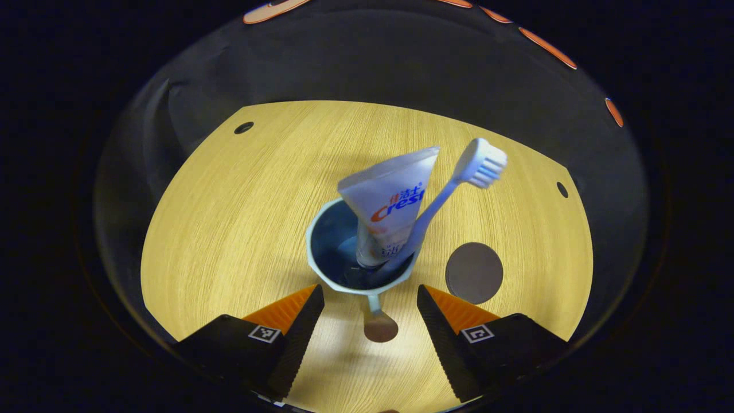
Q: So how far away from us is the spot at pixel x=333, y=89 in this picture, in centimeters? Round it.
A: 40 cm
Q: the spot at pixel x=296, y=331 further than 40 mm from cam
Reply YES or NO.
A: YES
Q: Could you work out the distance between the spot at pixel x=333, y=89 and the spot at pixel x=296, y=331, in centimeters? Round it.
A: 56 cm
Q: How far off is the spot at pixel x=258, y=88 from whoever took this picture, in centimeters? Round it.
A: 39 cm
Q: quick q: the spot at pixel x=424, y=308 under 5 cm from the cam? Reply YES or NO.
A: NO
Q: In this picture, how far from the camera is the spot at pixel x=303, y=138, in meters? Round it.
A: 0.37 m
